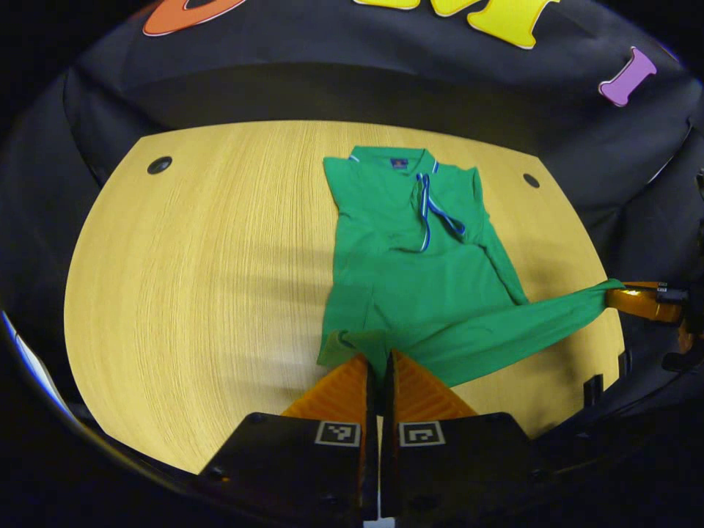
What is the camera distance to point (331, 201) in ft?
1.067

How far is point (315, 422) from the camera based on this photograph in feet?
0.213

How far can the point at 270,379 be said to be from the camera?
0.221 meters

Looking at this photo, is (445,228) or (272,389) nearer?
(272,389)

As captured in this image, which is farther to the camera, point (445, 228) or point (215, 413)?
point (445, 228)

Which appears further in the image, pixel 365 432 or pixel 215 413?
pixel 215 413

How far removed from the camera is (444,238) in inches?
12.29

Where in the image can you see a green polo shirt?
(415, 257)

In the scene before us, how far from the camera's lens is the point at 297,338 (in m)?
0.246

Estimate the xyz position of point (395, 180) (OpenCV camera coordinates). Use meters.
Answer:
(0.065, -0.149, 0.342)

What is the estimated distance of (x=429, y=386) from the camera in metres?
0.093

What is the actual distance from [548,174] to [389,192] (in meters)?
0.535

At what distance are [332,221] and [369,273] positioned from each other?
0.100 meters

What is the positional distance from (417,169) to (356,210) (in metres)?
0.150

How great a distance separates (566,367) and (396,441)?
0.443 metres

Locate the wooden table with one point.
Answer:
(210,249)

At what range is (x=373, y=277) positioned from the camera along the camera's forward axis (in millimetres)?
276

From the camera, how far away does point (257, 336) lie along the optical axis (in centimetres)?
23.9

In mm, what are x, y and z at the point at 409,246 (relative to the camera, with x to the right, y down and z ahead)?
(75, -27, 297)
